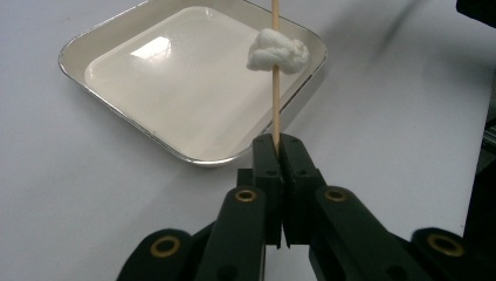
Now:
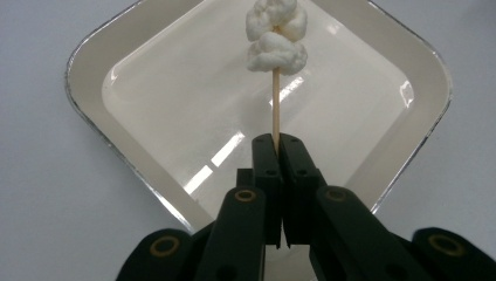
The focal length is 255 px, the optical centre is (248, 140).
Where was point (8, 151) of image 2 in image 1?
[9, 115]
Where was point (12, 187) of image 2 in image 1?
[10, 137]
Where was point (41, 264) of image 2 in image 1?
[31, 182]
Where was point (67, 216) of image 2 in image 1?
[53, 151]
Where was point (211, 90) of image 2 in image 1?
[164, 70]
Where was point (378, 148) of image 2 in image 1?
[287, 94]
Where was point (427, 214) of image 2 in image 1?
[327, 131]
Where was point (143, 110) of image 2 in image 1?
[114, 84]
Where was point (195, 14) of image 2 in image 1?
[153, 30]
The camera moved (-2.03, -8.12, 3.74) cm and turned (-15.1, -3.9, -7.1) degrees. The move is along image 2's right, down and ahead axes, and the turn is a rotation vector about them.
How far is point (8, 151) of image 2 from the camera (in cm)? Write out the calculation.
Match in image 1: (9, 115)
Lens distortion: small
With the camera's turn undone = (9, 115) rotated by (15.1, 3.9, 7.1) degrees = (32, 18)
Disparity in y = 18 - 151 = -133 px
Pixels from centre = 18 - 140 = -122 px
Depth = (focal length * move down - pixels from centre * move ahead) / disparity = (255 * (-8.12) - (-122) * 3.74) / (-133) = (-2070.6 - (-456.28)) / (-133) = -1614.32 / (-133) = 12.1 cm
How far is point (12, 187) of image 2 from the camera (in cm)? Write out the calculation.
Match in image 1: (10, 137)
Lens distortion: small
With the camera's turn undone = (10, 137) rotated by (15.1, 3.9, 7.1) degrees = (36, 42)
Disparity in y = 42 - 187 = -145 px
Pixels from centre = 42 - 140 = -98 px
Depth = (focal length * move down - pixels from centre * move ahead) / disparity = (255 * (-8.12) - (-98) * 3.74) / (-145) = (-2070.6 - (-366.52)) / (-145) = -1704.08 / (-145) = 11.8 cm
